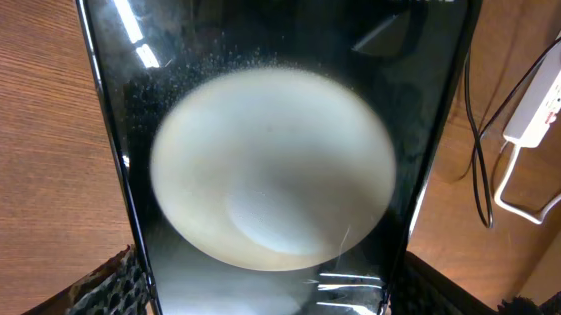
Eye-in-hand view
Operator: Along the viewing direction, how far away is the phone at column 275, row 172 in m?
Robot: 0.073
Operator: Where along the depth axis is the spot at pixel column 181, row 216, counting from the camera in m?
Robot: 0.077
Operator: Estimate the camera's range to the spot at pixel column 327, row 254. Answer in m.
Robot: 0.085
